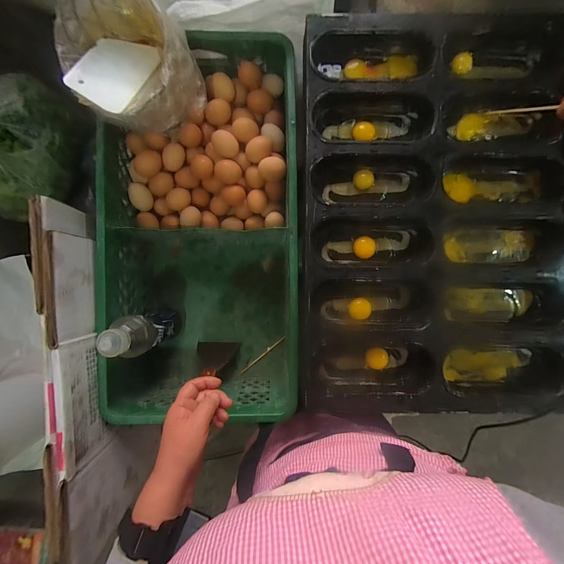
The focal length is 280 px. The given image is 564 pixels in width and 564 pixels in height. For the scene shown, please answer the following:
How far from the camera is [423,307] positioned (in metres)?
0.441

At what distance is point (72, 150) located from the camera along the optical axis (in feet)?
3.641

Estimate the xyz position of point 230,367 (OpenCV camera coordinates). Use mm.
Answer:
(-115, 189, 606)

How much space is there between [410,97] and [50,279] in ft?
1.928

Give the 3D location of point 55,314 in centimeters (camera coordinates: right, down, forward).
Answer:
(-31.5, 4.5, 38.3)

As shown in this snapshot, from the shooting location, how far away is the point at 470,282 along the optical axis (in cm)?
43.7

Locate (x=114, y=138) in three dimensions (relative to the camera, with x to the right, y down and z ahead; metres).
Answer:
(-0.301, -0.257, 0.493)

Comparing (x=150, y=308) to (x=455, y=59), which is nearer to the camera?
(x=455, y=59)

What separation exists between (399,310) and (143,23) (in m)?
0.598

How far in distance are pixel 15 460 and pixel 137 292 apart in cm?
111.6

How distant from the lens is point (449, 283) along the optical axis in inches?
17.06

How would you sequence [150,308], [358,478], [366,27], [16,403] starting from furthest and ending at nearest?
[16,403] > [150,308] > [366,27] > [358,478]

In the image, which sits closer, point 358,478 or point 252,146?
point 358,478

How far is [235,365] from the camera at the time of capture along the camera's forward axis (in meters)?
0.612

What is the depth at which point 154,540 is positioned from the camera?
0.278 meters

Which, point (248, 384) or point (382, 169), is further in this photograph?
point (248, 384)

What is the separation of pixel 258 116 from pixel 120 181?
296 mm

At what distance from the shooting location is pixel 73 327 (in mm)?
409

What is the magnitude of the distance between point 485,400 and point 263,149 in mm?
553

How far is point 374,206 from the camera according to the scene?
0.415 metres

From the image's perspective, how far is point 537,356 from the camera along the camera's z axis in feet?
1.445

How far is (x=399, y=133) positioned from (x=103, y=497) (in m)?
0.767

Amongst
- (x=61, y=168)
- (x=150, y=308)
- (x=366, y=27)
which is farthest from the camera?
(x=61, y=168)
